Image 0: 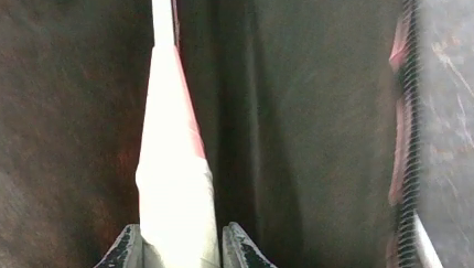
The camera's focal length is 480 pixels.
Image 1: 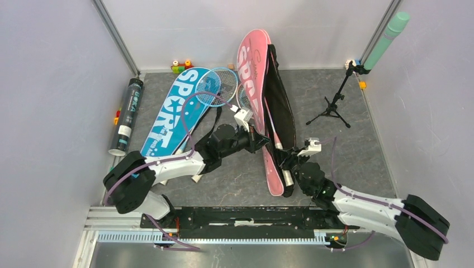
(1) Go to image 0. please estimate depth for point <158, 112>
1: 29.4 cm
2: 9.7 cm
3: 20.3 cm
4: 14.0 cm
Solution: 4
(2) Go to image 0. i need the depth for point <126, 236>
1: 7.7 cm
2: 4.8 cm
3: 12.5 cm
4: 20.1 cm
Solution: 3
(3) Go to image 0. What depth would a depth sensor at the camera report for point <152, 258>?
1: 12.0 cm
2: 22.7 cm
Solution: 1
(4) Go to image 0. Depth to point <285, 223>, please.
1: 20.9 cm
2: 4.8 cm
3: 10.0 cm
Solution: 1
